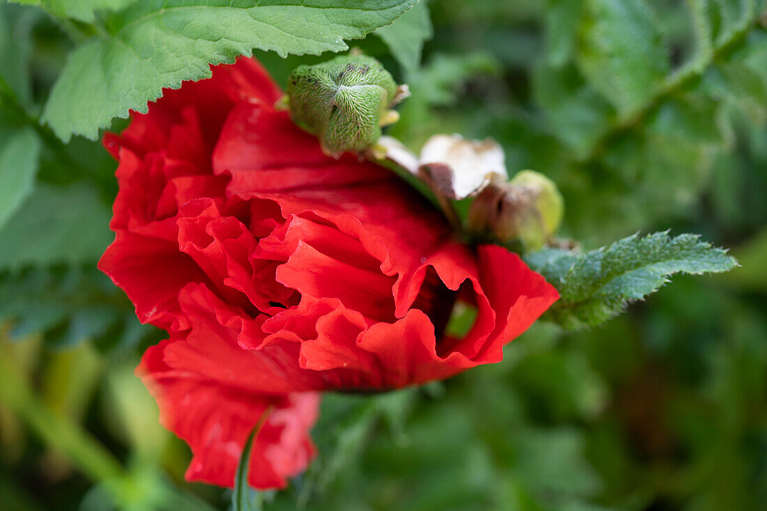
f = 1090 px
Question: Out of pixel (11, 177) and the red poppy flower @ (286, 273), which one is the farther away?
Answer: pixel (11, 177)

Question: Find the real distance, not the image one, between the green seed pod @ (343, 101) and the red poppy flower @ (286, 273). (Unit: centimetres) A rough figure will do. Leave out the unit.
Answer: 4

Question: Give me the depth of the wilted white petal @ (461, 165). (Unit: centimetres) A rough figure will do. Leave out the unit.
Answer: 26

Question: Depth of the green seed pod @ (343, 101) from the viewer, in centimetres? A rough figure will do. Leave out the unit.
Answer: 23

Question: How far off is the wilted white petal @ (461, 165) from the green leaf @ (620, 273), in centimetres? A rough figure will do. Leave out the unit.
Answer: 5

Question: Estimate how far from the lens the green leaf @ (620, 273) is. (Unit: centimetres) A rough figure will do. Leave out the unit.
Answer: 25

